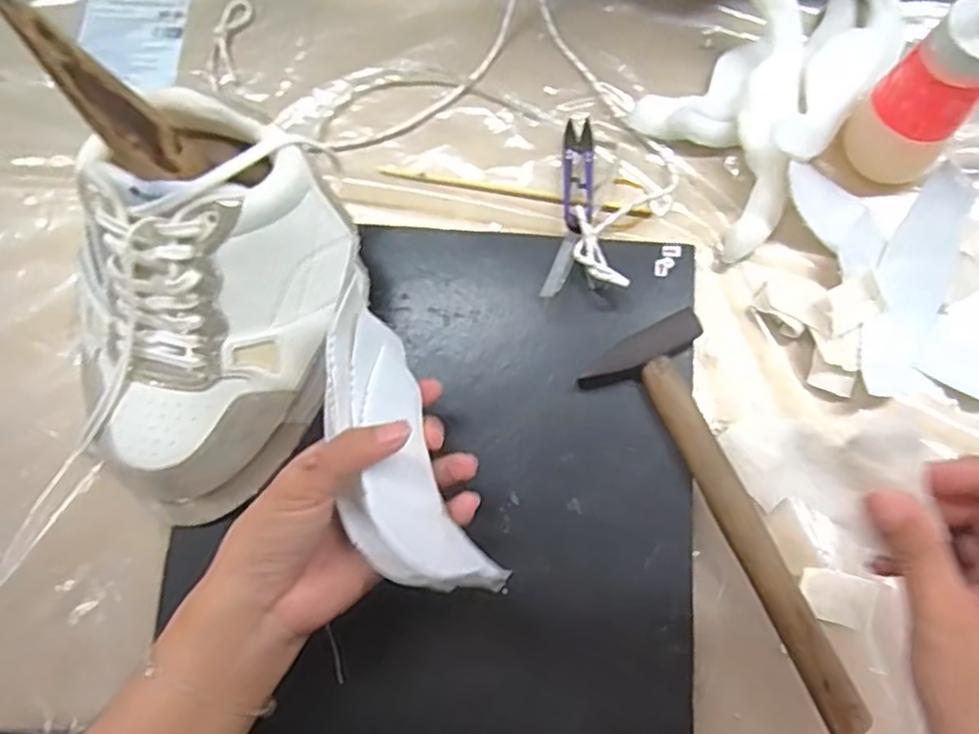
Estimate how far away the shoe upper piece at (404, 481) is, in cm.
33.1
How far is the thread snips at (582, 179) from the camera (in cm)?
46.8
